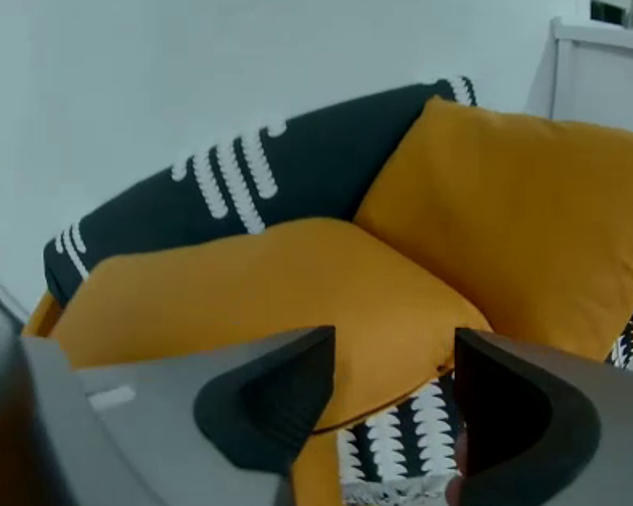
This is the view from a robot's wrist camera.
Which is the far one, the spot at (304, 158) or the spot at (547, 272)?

spot at (304, 158)

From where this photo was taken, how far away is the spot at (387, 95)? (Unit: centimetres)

48.9

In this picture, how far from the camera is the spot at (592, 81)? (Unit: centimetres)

29.8

